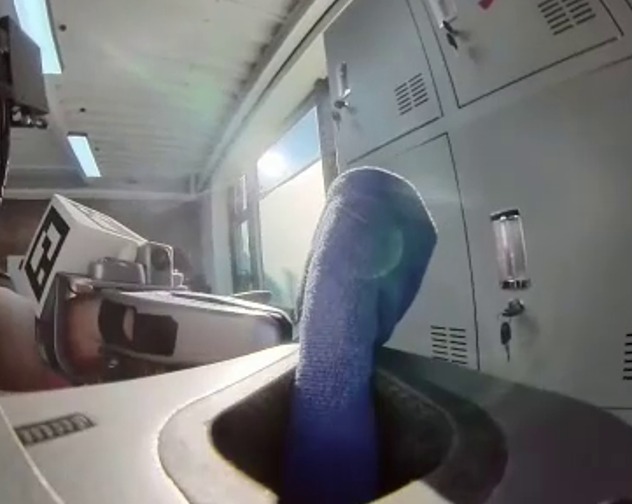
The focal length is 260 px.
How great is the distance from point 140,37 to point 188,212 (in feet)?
9.33

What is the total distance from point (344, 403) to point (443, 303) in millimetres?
386

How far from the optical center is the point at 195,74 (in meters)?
2.03

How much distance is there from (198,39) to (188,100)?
0.85 meters

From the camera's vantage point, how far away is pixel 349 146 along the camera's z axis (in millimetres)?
586

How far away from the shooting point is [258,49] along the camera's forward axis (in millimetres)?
1861

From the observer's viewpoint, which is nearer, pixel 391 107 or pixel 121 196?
pixel 391 107

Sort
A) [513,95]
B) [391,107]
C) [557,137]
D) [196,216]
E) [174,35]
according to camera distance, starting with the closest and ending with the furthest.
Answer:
1. [557,137]
2. [513,95]
3. [391,107]
4. [174,35]
5. [196,216]

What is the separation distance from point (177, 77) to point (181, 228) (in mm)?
2436

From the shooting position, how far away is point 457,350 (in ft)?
1.29

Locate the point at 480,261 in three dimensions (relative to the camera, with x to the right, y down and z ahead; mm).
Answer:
(244, 19, 352)

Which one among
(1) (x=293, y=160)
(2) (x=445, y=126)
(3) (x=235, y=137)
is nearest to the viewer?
(2) (x=445, y=126)

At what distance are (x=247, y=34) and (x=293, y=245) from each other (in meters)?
1.91

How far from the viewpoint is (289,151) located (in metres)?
2.53

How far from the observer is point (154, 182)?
3858 mm

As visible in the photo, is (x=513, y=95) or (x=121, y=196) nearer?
(x=513, y=95)

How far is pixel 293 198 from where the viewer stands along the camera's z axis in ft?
8.31

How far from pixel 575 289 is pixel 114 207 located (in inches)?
187.30

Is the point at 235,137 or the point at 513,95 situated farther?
the point at 235,137

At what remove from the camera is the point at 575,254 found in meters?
0.24

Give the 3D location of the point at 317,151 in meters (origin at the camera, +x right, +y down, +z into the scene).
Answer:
(0.005, -0.836, 2.098)

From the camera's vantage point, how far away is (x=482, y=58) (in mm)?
297

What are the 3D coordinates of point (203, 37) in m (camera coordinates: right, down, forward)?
(-0.935, -1.652, 1.633)
